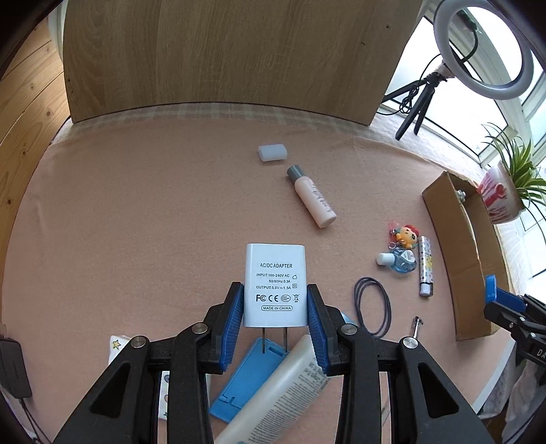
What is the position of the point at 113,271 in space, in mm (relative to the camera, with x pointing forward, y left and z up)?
(139, 138, -33)

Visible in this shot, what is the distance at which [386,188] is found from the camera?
0.264 m

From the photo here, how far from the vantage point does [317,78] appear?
0.838 feet

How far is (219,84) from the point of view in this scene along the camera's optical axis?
9.52 inches

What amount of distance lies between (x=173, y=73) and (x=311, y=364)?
36.2cm

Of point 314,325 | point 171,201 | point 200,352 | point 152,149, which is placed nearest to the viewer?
point 200,352

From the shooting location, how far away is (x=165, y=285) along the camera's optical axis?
0.487 ft

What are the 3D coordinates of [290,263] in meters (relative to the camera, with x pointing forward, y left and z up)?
(0.114, -0.009, -0.017)

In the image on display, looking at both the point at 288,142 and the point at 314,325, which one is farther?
the point at 288,142

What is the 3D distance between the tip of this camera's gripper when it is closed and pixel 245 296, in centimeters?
2.8

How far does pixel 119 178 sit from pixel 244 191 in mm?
142

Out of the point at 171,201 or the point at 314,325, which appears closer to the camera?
the point at 314,325

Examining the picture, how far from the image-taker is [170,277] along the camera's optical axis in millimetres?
152

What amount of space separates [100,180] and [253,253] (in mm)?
202

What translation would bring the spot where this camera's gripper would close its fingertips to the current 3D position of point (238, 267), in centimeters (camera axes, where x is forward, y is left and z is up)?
(3.9, 3.0, 0.6)

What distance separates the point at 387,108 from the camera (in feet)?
1.396

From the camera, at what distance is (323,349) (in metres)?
0.071

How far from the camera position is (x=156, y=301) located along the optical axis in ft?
0.464

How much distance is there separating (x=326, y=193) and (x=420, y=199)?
19.0 centimetres

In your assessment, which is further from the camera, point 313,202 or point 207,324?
point 313,202

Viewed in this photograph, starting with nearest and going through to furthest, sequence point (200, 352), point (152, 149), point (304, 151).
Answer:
point (200, 352)
point (152, 149)
point (304, 151)

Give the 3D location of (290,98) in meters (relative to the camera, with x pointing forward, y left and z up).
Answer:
(0.282, -0.026, 0.212)

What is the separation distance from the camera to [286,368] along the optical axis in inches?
4.64

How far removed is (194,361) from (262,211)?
156 millimetres

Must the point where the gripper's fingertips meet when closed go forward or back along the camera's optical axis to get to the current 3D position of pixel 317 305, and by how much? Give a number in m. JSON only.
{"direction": "back", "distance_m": 0.035}

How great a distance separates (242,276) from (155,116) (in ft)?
0.823

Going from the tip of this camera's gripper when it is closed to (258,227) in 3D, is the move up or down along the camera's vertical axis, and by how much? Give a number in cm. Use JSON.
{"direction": "up", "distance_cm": 3.9}
